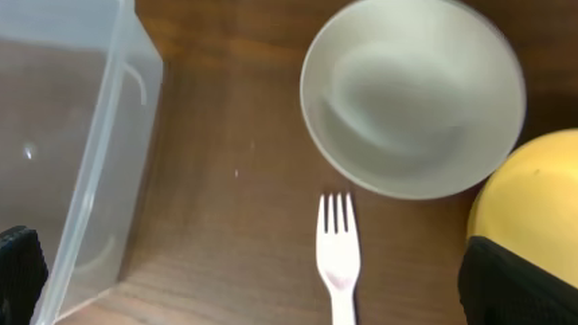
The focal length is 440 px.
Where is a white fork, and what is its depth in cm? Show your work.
Pixel: (339, 262)
Opposite edges: (319, 272), (359, 272)
Apparent size = 359 - 319 = 40 px
Real size ~ 2.4 cm
Depth = focal length * real size / apparent size = 440 * 2.4 / 40 = 26.4 cm
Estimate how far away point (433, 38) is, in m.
0.28
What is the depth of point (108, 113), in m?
0.20
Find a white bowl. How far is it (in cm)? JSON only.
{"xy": [414, 96], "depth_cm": 28.4}
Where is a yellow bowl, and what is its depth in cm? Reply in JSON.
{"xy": [575, 204], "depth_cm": 25.6}
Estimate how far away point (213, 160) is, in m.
0.29
